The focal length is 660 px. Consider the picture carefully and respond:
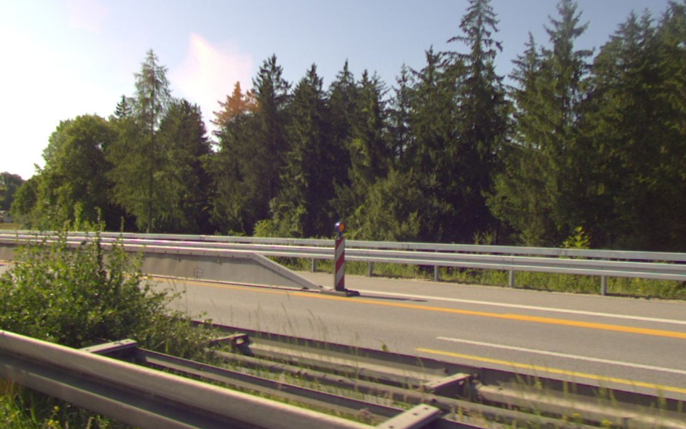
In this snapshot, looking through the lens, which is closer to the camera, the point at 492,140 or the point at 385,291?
the point at 385,291

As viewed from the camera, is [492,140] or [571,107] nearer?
[571,107]

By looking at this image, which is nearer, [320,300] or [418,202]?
[320,300]

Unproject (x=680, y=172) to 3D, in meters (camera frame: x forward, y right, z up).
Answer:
(41.82, 20.11, 2.48)

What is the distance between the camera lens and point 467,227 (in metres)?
45.9

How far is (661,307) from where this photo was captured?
40.4 feet

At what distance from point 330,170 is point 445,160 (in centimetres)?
1231

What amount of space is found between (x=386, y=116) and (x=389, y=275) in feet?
112

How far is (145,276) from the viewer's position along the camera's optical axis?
17471 mm

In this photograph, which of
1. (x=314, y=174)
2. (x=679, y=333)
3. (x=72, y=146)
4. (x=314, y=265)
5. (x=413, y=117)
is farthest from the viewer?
(x=72, y=146)

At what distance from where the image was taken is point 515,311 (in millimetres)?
11939

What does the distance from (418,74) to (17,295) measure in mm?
45459

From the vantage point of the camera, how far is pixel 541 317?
11169 millimetres

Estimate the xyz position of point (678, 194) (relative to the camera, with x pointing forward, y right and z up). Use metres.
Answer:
(40.25, 19.22, 1.17)

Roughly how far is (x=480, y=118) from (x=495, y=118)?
2.06m

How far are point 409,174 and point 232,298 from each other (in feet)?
106

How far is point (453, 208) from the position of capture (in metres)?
45.7

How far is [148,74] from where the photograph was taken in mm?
31860

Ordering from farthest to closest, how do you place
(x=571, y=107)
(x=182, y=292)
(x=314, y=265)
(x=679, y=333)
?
(x=571, y=107) → (x=314, y=265) → (x=182, y=292) → (x=679, y=333)

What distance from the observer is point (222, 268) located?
15976 mm

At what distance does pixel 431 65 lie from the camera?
55.1m

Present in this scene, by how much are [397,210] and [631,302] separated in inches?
1240

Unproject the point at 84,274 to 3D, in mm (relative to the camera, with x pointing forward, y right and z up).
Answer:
(18392, -7364, -1681)
